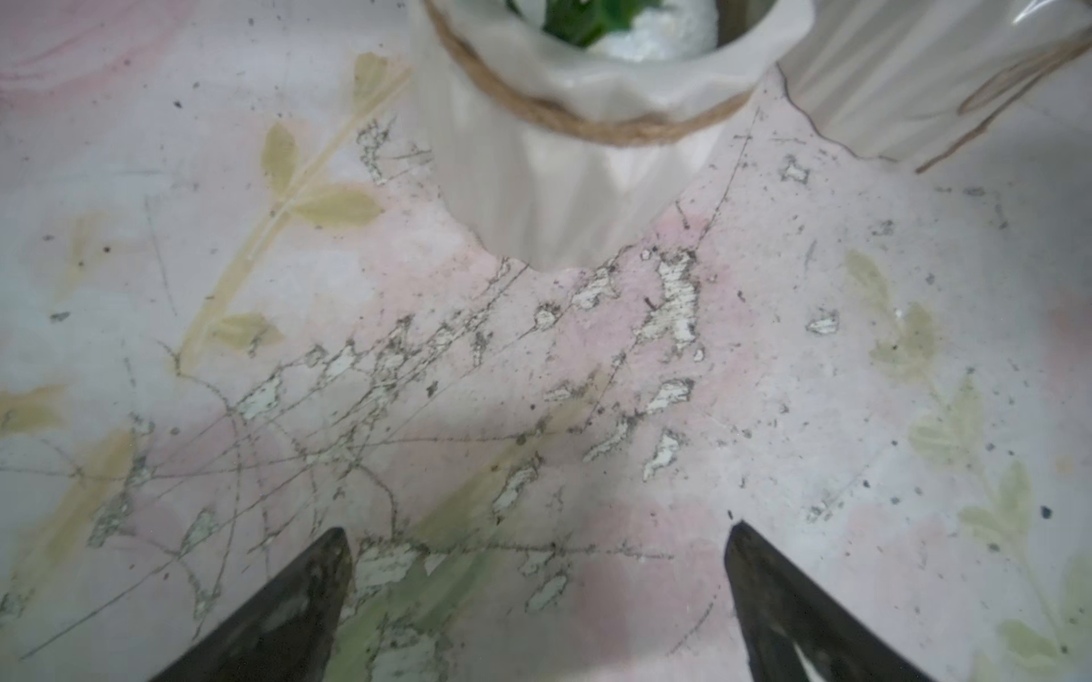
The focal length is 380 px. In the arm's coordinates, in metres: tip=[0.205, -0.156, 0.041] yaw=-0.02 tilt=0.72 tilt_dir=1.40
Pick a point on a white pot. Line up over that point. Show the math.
White pot: pixel (555, 197)
Where the gripper would land: (527, 522)
Offset right in the picture ≈ 0.001 m
Offset up in the picture ≈ 0.078 m
Picture right, in the arm's axes = (cos(yaw), sin(yaw)) = (cos(-0.02), sin(-0.02)) = (1.000, -0.020)
Picture up, in the arm's axes = (-sin(yaw), cos(yaw)) = (0.020, 1.000)
Move = offset right × picture right + offset up × picture up = 0.001 × (1.000, -0.020) + 0.078 × (0.020, 1.000) = (0.003, 0.078) m
Target = tip + move = (0.205, -0.156) + (0.003, 0.078) = (0.208, -0.078) m
Distance to move = √(0.003² + 0.078²) = 0.078 m
Lined up before the move (within 0.02 m)? 0.078 ≥ 0.02, so no
